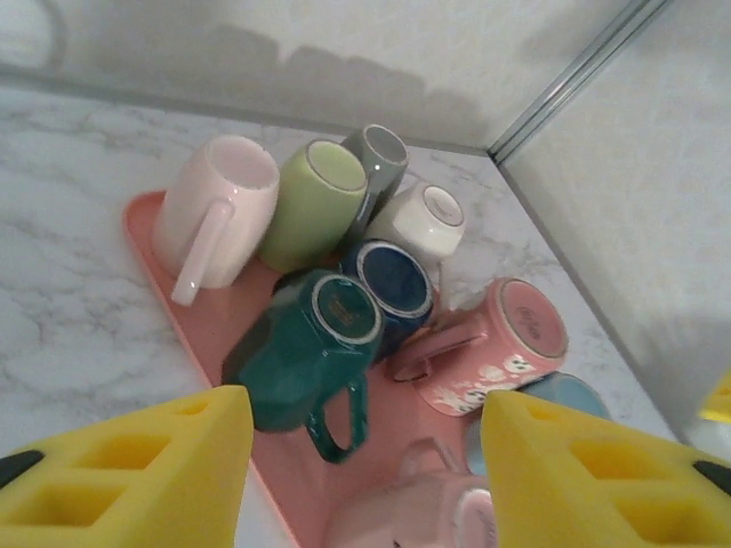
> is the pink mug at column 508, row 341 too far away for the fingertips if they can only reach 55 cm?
no
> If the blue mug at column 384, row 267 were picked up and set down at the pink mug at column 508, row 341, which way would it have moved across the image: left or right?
right
